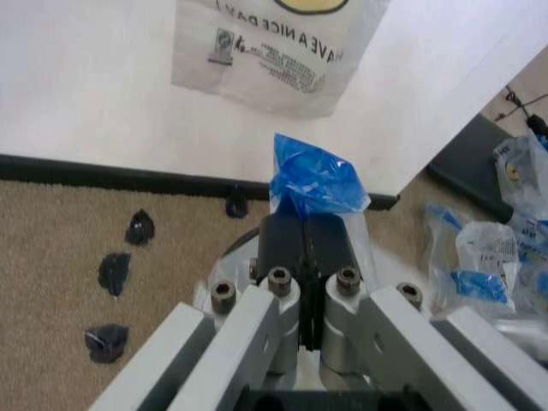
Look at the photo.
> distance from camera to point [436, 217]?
Estimated at 84.4 centimetres.
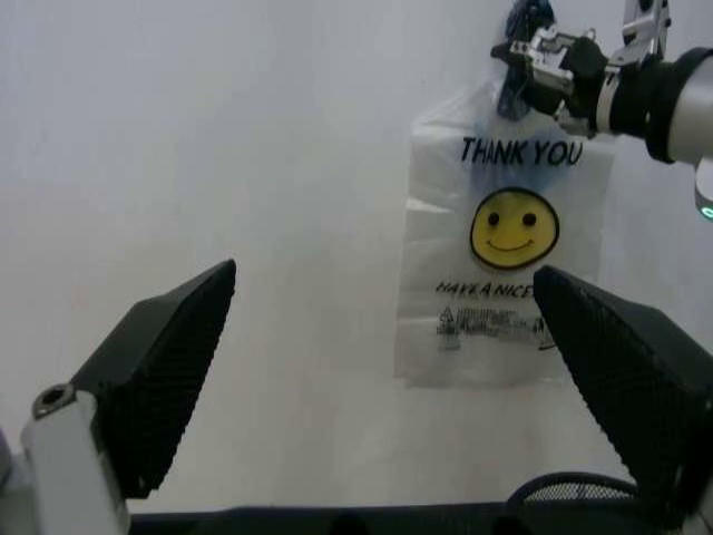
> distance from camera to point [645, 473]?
Estimated at 8.2 centimetres.
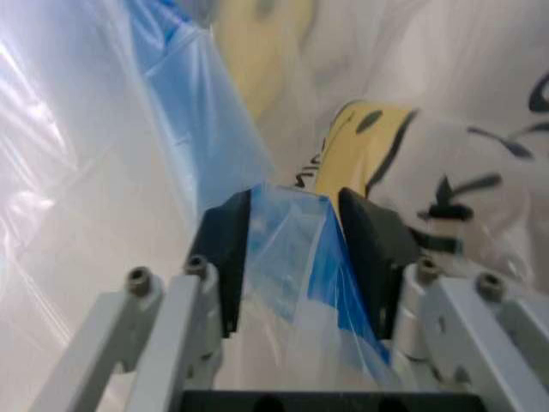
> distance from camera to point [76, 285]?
Estimated at 22.0 centimetres.
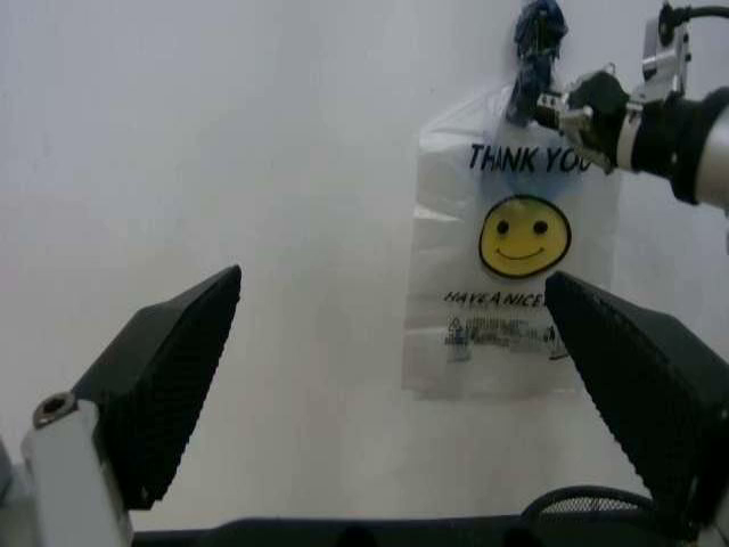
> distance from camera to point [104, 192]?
Estimated at 47.3 centimetres.
